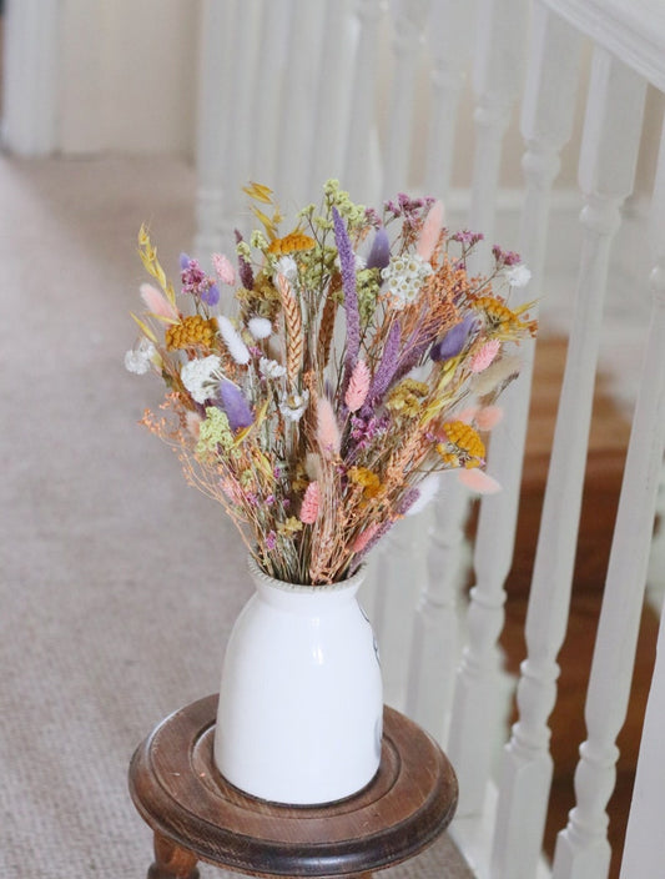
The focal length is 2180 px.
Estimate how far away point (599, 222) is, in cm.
215.7
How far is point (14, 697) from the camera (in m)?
2.737
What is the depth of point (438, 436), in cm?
188.9
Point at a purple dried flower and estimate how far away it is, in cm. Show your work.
Position in the image: (348, 291)
Endpoints: (336, 207), (349, 376)
Apparent size = sqrt((349 - 336)^2 + (376 - 207)^2) = 169 px
Real size ≈ 14.3 cm
Depth = focal length * real size / apparent size = 2180 * 14.3 / 169 = 184.5 cm
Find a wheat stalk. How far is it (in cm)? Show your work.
Position in the image: (291, 329)
Endpoints: (282, 275), (295, 382)
Apparent size = sqrt((295 - 282)^2 + (382 - 275)^2) = 108 px
Real size ≈ 9.2 cm
Depth = focal length * real size / apparent size = 2180 * 9.2 / 108 = 185.7 cm
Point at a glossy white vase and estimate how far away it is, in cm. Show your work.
Position in the image: (300, 693)
Endpoints: (295, 803), (305, 586)
Apparent size = sqrt((305 - 295)^2 + (803 - 586)^2) = 217 px
Real size ≈ 19.5 cm
Depth = focal length * real size / apparent size = 2180 * 19.5 / 217 = 195.9 cm
